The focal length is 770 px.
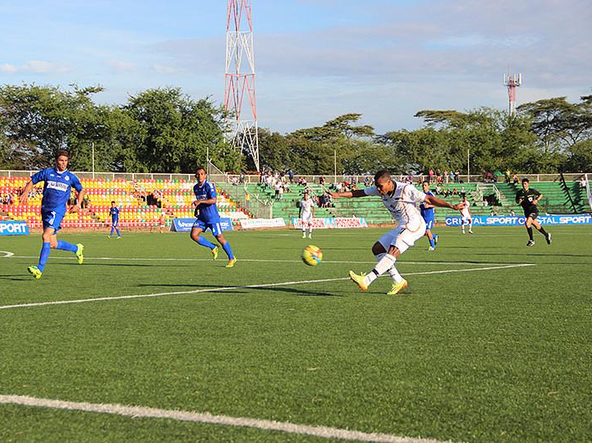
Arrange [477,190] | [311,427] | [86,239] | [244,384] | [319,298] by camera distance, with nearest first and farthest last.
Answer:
[311,427], [244,384], [319,298], [86,239], [477,190]

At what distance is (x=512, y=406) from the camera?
15.0 ft

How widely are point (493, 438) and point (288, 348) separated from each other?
107 inches

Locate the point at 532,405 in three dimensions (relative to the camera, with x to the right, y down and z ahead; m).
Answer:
(1.41, 1.10, 4.59)

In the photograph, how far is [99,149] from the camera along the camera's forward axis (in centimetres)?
7161

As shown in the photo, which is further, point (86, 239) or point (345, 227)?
point (345, 227)

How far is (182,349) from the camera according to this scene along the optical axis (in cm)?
643

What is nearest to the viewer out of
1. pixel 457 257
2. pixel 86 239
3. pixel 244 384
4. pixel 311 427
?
pixel 311 427

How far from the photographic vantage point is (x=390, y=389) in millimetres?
4982

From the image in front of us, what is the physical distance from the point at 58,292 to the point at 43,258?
256cm

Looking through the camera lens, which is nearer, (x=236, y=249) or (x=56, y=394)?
(x=56, y=394)

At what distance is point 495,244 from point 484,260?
845cm

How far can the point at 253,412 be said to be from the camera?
445 centimetres

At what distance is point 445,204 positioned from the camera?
10077mm

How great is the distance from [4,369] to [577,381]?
4.05 meters

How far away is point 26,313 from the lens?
8752mm

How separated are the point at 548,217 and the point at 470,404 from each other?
5353 centimetres

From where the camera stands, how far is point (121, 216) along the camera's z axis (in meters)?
50.6

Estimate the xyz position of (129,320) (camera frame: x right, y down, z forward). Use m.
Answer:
(-1.79, 1.06, 8.19)

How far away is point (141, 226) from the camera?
50.1 m

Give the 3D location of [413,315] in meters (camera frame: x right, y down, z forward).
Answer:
(1.29, 1.04, 8.46)

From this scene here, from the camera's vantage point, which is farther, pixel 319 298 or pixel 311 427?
pixel 319 298

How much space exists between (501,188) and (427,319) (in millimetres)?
60380
